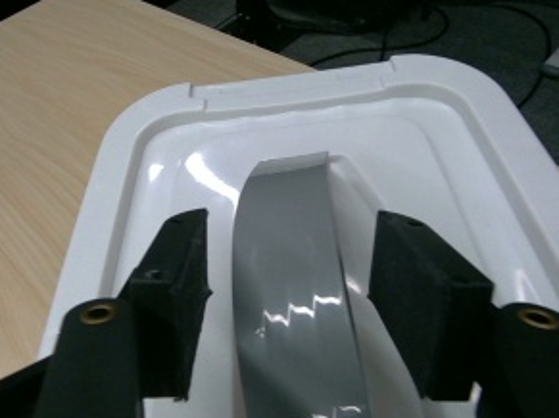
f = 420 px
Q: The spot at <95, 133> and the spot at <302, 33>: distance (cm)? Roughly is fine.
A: roughly 150cm
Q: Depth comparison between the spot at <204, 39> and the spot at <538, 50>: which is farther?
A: the spot at <538, 50>
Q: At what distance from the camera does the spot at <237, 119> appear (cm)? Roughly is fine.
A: roughly 18cm
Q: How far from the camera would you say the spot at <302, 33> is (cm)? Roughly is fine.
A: roughly 171cm
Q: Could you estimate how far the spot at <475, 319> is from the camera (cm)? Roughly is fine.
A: roughly 7cm
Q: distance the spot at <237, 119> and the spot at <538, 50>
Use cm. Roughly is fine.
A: roughly 184cm
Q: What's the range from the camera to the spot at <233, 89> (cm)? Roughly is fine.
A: roughly 19cm
